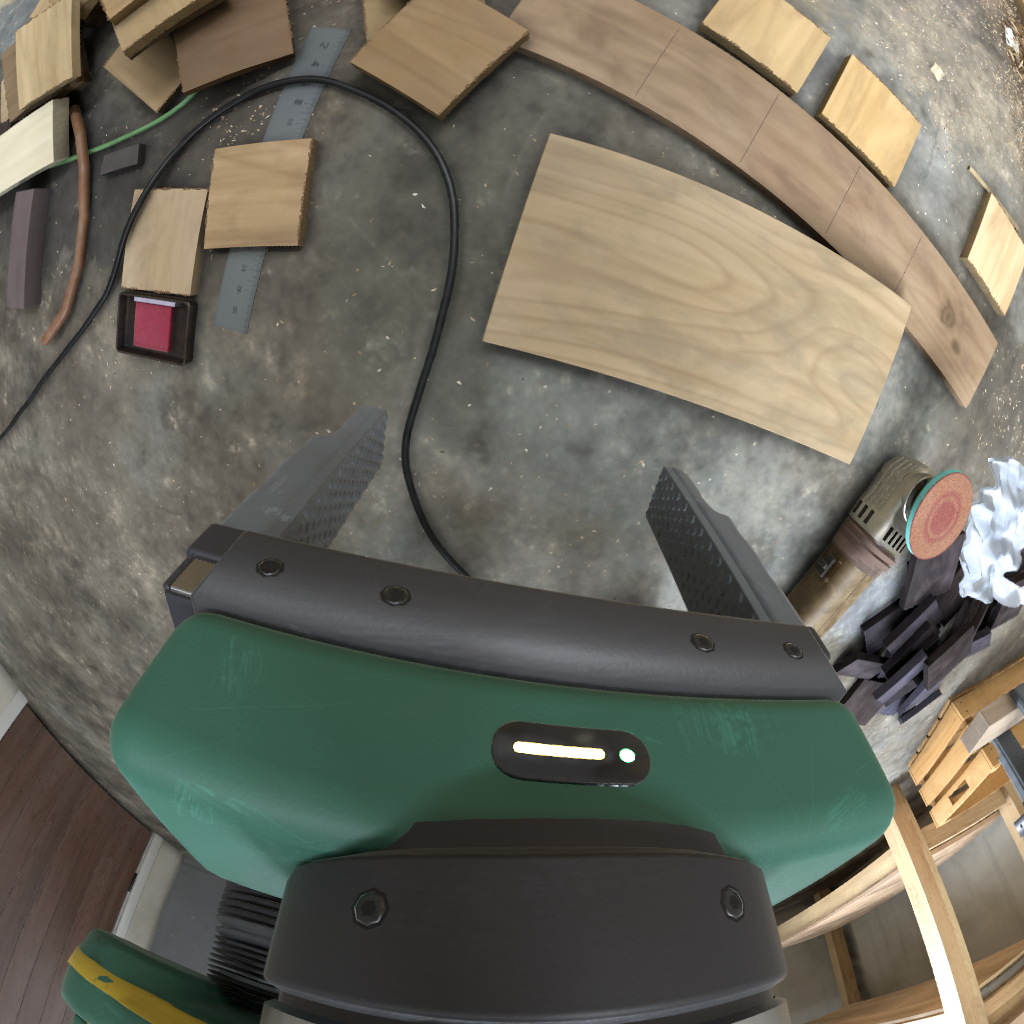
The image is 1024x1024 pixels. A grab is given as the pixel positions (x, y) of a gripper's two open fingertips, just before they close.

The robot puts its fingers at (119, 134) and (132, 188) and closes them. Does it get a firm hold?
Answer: Yes

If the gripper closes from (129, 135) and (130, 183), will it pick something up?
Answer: Yes

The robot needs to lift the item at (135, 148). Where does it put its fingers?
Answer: [[122, 180], [127, 140]]

